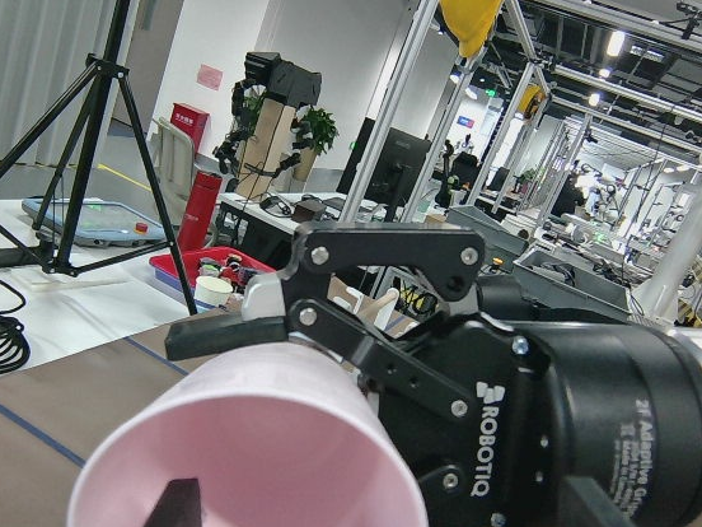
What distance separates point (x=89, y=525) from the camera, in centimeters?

14cm.

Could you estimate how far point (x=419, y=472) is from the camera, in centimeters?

19cm.

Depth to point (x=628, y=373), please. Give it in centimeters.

19cm.

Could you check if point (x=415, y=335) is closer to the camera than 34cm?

Yes.

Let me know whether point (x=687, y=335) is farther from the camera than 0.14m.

Yes.

